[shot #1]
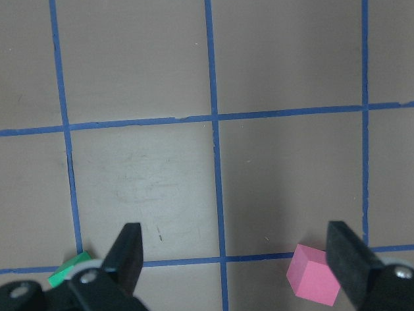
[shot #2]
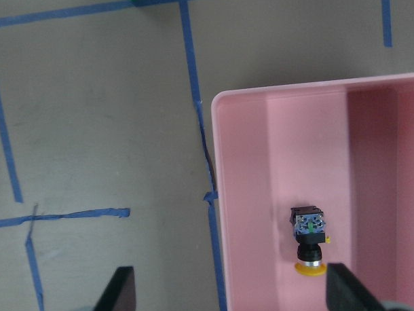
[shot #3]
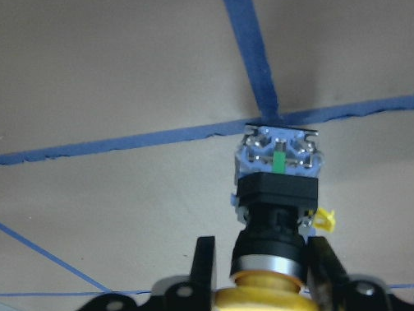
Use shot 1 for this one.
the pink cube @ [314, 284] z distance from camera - 18 in
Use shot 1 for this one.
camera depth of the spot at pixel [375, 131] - 19 in
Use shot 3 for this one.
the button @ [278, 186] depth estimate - 6 in
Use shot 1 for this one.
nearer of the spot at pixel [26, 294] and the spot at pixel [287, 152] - the spot at pixel [26, 294]
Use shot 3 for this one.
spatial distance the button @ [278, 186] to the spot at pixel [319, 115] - 2 in
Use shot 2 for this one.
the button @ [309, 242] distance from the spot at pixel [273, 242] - 2 in
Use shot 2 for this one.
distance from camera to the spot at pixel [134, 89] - 15 in
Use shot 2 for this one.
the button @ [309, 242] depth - 14 in
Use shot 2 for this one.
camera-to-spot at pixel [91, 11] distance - 14 in
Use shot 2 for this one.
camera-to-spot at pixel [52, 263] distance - 16 in
